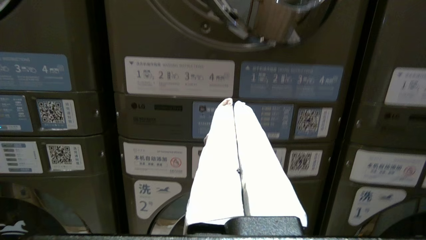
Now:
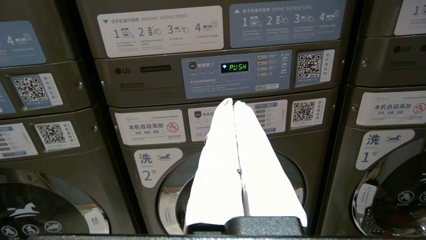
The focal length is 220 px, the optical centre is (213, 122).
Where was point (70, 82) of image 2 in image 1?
[87, 110]
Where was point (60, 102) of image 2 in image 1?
[75, 127]
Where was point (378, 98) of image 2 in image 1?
[371, 157]
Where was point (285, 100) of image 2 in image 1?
[284, 149]
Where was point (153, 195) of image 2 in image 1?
[146, 227]
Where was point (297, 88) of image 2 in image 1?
[295, 139]
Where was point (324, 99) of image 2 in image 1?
[320, 151]
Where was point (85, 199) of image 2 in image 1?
[76, 221]
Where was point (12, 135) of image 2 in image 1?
[23, 152]
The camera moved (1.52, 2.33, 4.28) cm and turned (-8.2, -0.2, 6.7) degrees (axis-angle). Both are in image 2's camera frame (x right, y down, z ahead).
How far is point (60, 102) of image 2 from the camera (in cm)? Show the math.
Same point in image 1: (75, 127)
Lens distortion: small
Without the rotation = (75, 127) rotated by (8.2, 0.2, -6.7) degrees = (76, 112)
Disparity in x = 76 - 60 = 16 px
Pixels from centre = 76 - 213 = -137 px
Depth = (focal length * move right - pixels from centre * move ahead) / disparity = (220 * 1.52 - (-137) * 4.28) / 16 = (334.4 - (-586.36)) / 16 = 920.76 / 16 = 57.5 cm
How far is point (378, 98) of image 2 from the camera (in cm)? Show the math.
Same point in image 1: (371, 157)
Lens distortion: small
Without the rotation = (371, 157) rotated by (8.2, 0.2, -6.7) degrees = (372, 107)
Disparity in y = 107 - 98 = 9 px, too small to triangulate
Depth: about 62.1 cm
